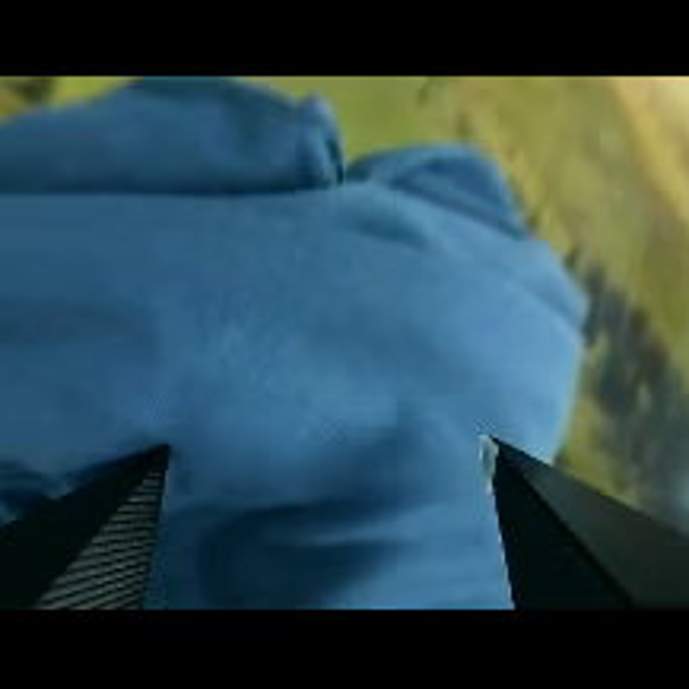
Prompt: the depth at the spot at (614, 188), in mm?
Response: About 344 millimeters.

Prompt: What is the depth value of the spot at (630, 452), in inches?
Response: About 13.6 inches from the camera.

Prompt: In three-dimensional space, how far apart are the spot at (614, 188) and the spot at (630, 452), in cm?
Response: 11.8 centimeters or so.

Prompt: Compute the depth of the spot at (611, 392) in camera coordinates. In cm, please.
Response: 34.1 centimeters from the camera.

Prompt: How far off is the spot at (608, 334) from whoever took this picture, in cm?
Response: Around 34.1 centimeters.

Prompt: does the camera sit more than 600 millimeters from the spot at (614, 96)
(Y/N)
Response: N

